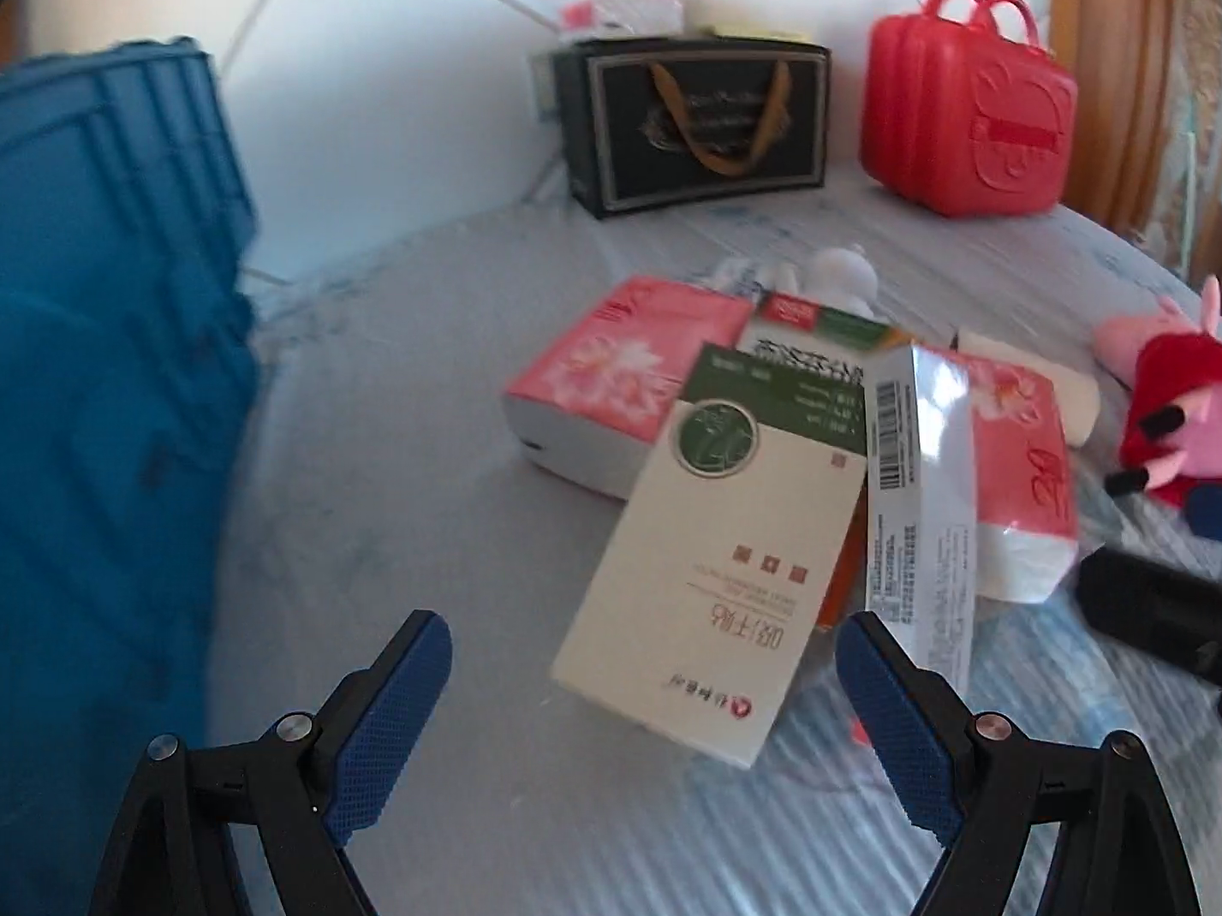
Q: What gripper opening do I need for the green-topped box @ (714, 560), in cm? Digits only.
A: 7.3
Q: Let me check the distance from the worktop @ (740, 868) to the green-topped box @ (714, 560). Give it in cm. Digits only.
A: 11.3
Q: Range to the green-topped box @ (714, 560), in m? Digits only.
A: 0.169
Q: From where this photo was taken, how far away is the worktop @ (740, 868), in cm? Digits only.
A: 14.3
